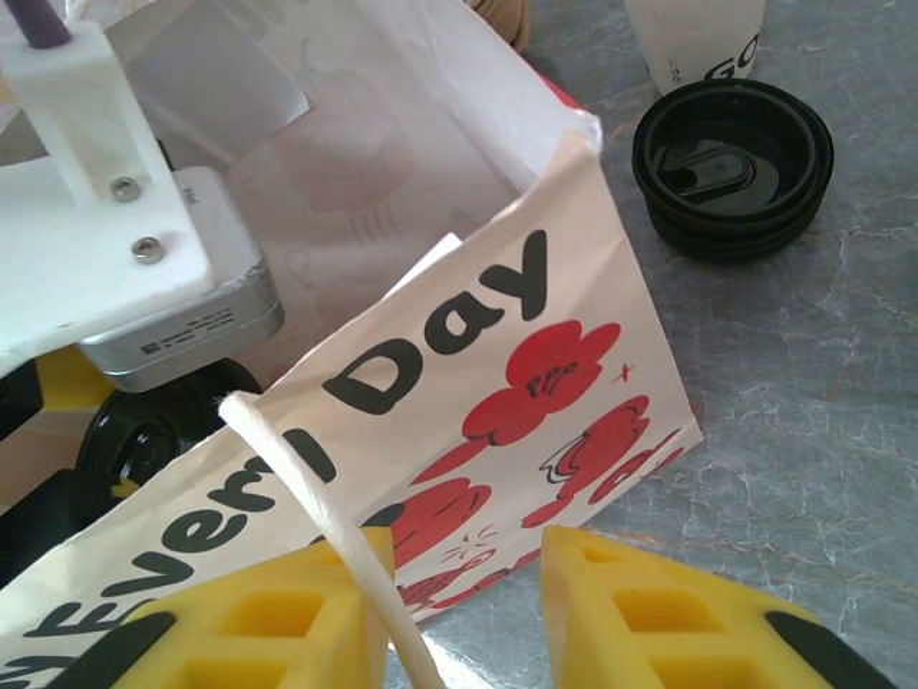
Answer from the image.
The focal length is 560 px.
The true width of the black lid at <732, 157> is 9 centimetres.
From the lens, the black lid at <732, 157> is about 29 centimetres away.
